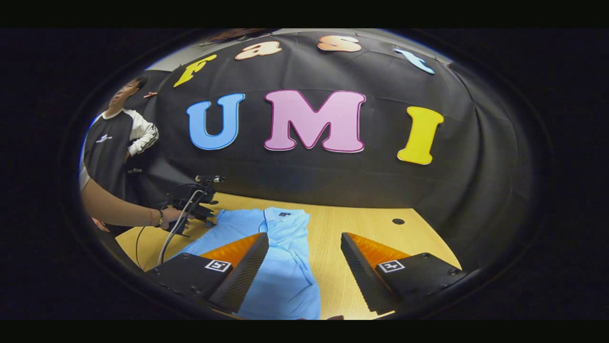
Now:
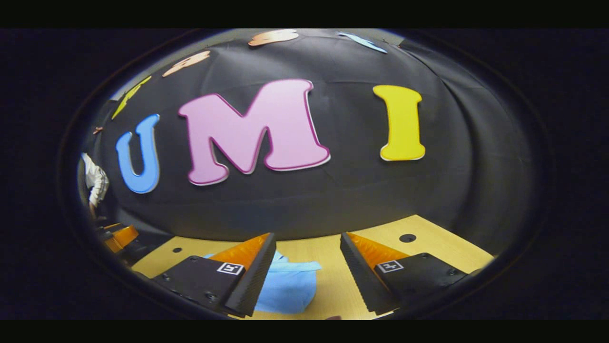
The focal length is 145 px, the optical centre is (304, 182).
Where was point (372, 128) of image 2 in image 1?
[397, 136]
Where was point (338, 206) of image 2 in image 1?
[359, 182]
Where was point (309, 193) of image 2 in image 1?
[344, 169]
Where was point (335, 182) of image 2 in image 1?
[362, 166]
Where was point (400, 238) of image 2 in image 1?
[393, 220]
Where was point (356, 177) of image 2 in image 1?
[376, 166]
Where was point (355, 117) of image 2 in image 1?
[385, 128]
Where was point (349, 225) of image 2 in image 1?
[363, 199]
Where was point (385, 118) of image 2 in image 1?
[408, 130]
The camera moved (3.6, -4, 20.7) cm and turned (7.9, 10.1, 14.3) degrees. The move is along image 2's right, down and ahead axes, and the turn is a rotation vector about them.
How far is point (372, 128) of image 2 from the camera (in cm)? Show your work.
Match in image 1: (397, 136)
Lens distortion: too large to triangulate
Depth ~ 32.0 cm
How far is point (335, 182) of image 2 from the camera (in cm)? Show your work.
Match in image 1: (362, 166)
Lens distortion: small
Corrected for the turn = (362, 166) rotated by (-7.9, -10.1, -14.3) degrees = (331, 176)
Disparity in y = 176 - 182 = -6 px, too small to triangulate
Depth ~ 37.6 cm
